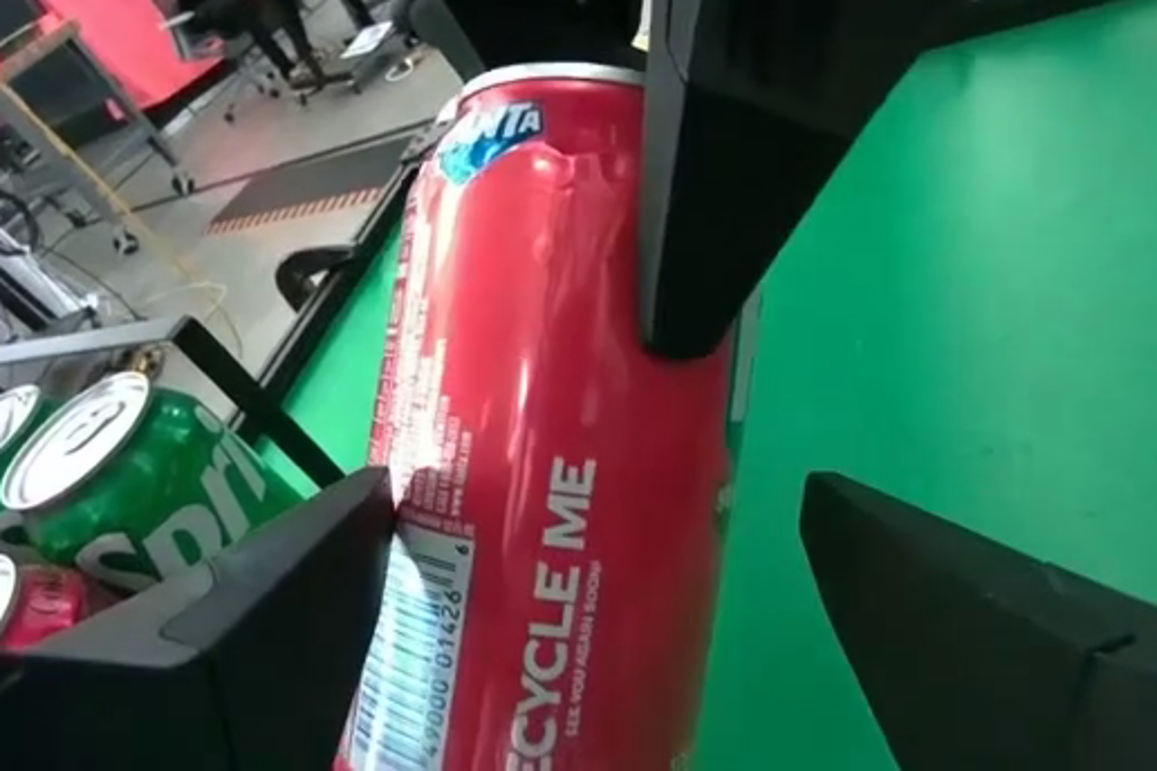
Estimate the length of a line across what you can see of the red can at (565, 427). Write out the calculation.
Physical size ~ 5.5 cm
Endpoints: (378, 407), (725, 444)
Size in the image = sqrt((725 - 378)**2 + (444 - 407)**2) = 349 px
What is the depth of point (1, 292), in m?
2.947
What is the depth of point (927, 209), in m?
0.375
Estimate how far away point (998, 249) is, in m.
0.338
